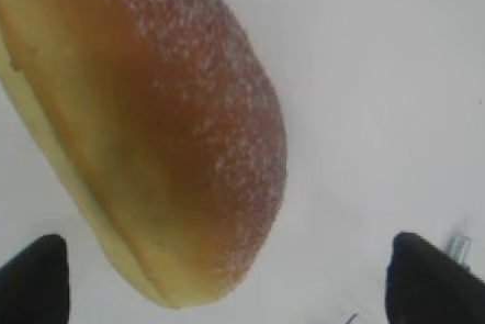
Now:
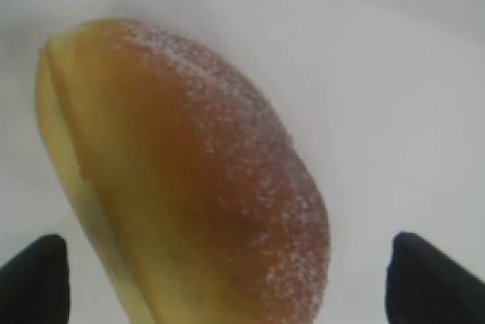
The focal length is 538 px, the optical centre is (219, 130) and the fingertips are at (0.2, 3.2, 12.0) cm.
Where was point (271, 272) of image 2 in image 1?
[220, 161]
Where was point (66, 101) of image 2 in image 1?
out of view
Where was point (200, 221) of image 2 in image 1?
[138, 108]
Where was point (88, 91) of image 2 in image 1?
out of view
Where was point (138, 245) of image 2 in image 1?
[79, 139]
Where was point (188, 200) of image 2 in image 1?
[123, 85]
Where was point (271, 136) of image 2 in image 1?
[210, 16]
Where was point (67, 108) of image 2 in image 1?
out of view
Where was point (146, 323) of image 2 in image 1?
[102, 225]
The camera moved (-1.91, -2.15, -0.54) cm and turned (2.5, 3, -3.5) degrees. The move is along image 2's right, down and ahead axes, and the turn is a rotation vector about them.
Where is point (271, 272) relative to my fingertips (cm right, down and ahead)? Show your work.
Match in image 1: (220, 161)
Lens distortion: small
Corrected for the turn = (220, 161) rotated by (-2.5, -3, 3.5) degrees = (189, 184)
Disparity in y = 184 - 272 = -88 px
Pixels from centre = 184 - 130 = 54 px
Depth = (focal length × move down - pixels from centre × move ahead) / disparity = (538 × (-2.15) - 54 × (-0.54)) / (-88) = (-1156.7 - (-29.16)) / (-88) = -1127.54 / (-88) = 12.8 cm
Right of the camera = (x - centre x) × depth / focal length = (271 - 219) × 12.8 / 538 = 1.2 cm
Down from the camera = (y - centre y) × depth / focal length = (272 - 130) × 12.8 / 538 = 3.4 cm
Offset = (right, down, depth) - fingertips = (1.2, 3.4, 12.8) - (0.2, 3.2, 12.0) = (1.0, 0.2, 0.8) cm
Between the fingers? maybe
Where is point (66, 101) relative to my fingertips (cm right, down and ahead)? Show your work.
Match in image 1: out of view, so can't triangulate
Estimated depth ≈ 12.1 cm
Right of the camera = (x - centre x) × depth / focal length = (66 - 219) × 12.1 / 538 = -3.4 cm
Down from the camera = (y - centre y) × depth / focal length = (101 - 130) × 12.1 / 538 = -0.7 cm
Offset = (right, down, depth) - fingertips = (-3.4, -0.7, 12.1) - (0.2, 3.2, 12.0) = (-3.6, -3.9, 0.1) cm
Between the fingers? no
